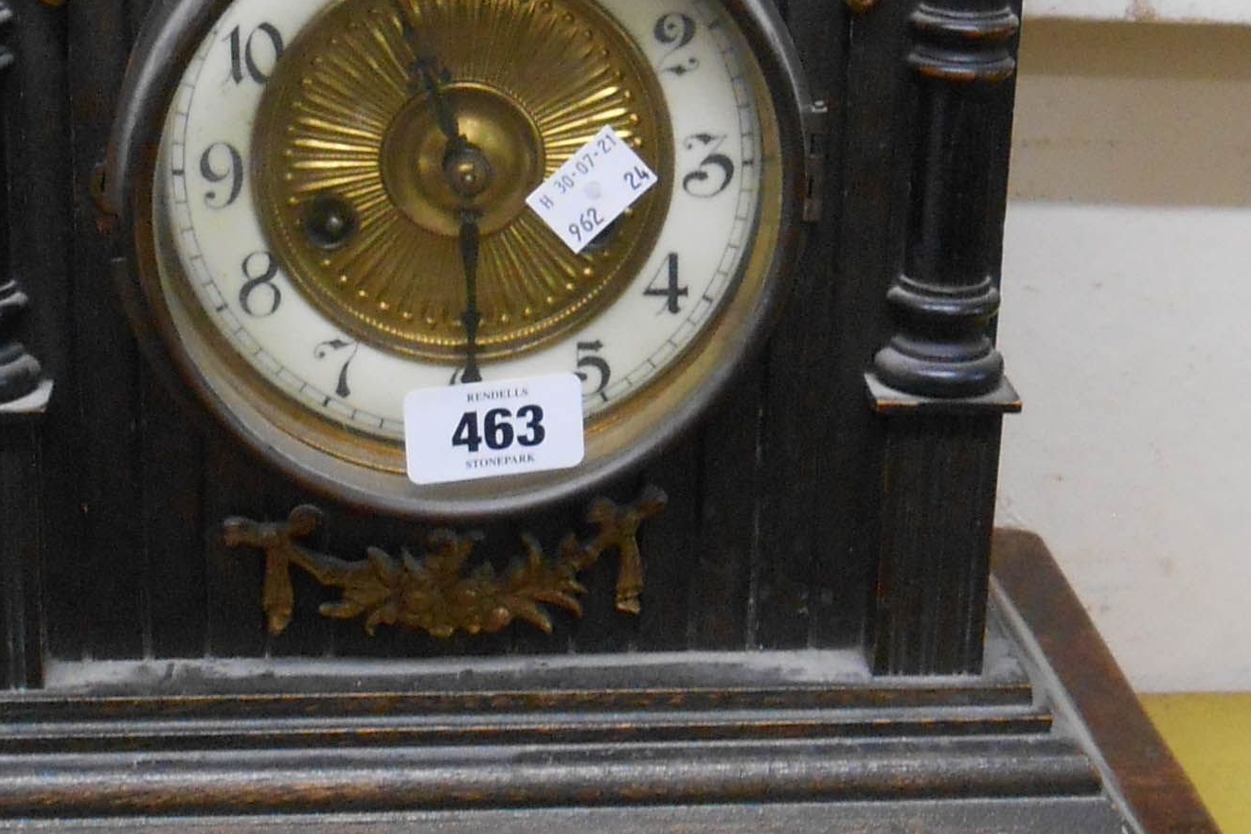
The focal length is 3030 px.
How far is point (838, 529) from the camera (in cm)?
67.2
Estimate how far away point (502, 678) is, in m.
0.659
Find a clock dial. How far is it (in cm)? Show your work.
Location: (441, 159)
Edges: (137, 272), (782, 38)
Size in the image = √((782 - 137)² + (272 - 38)²) = 686 px
Physical size ≈ 14.6 cm
Depth = focal length × physical size / size in the image = 3030 × 14.6 / 686 = 64.5 cm
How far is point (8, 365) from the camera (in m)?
0.645
